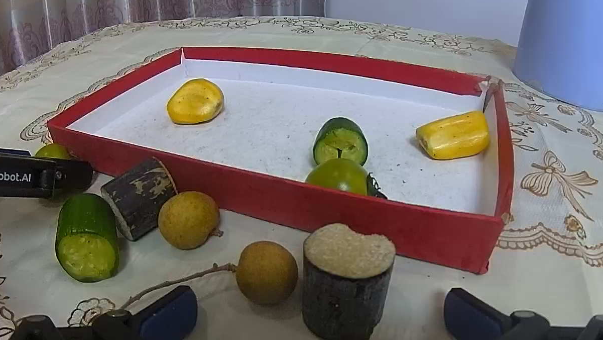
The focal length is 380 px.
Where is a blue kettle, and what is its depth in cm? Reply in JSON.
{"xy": [573, 51], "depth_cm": 33.3}
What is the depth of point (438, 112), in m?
0.296
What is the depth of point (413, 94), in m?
0.310
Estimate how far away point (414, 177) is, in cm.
23.0
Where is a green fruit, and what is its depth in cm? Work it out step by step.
Pixel: (336, 173)
Edge pixels: (314, 168), (366, 179)
Size in the image = sqrt((366 - 314)^2 + (179 - 168)^2) = 53 px
Real size: about 2.7 cm
Distance = focal length * real size / size in the image = 380 * 2.7 / 53 = 19.4 cm
